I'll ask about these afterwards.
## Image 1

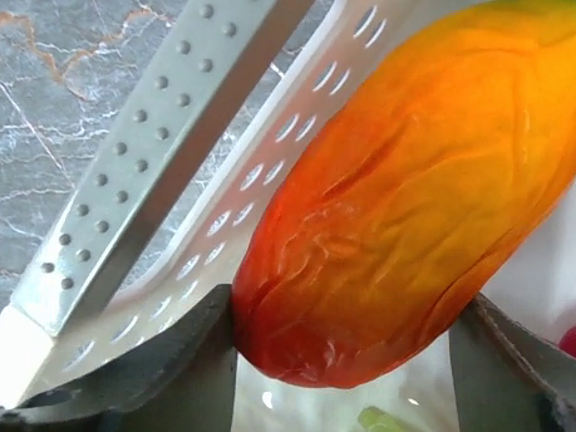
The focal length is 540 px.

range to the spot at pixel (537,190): 9.8 cm
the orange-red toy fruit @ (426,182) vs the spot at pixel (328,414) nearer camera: The orange-red toy fruit @ (426,182)
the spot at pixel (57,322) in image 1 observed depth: 9.8 cm
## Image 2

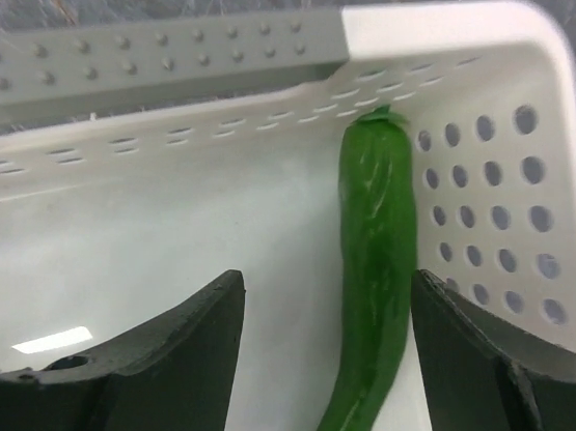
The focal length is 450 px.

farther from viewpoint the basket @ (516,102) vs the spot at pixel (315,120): The spot at pixel (315,120)
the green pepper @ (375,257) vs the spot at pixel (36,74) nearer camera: The spot at pixel (36,74)
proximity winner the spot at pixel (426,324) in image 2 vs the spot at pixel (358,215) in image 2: The spot at pixel (426,324) in image 2
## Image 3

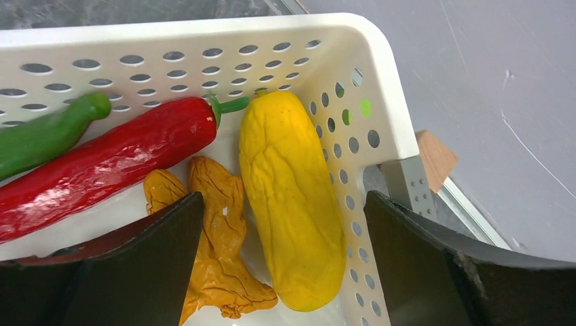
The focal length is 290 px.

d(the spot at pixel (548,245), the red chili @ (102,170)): 30.8 cm
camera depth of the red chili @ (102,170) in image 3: 13.9 cm
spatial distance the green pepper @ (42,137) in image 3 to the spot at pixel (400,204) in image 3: 15.9 cm
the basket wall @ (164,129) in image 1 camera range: 8.6 cm
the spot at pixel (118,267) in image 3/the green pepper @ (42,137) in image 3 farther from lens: The green pepper @ (42,137) in image 3
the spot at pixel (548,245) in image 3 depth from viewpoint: 22.4 cm
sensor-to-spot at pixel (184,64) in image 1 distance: 8.4 cm
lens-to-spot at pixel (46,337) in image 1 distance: 9.9 cm
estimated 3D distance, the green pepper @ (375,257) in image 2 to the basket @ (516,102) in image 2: 7.0 cm
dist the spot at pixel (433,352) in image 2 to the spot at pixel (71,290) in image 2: 11.6 cm
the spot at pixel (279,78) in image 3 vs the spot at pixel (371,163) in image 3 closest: The spot at pixel (371,163) in image 3
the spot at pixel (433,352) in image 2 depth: 11.3 cm
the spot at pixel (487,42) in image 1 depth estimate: 9.9 cm
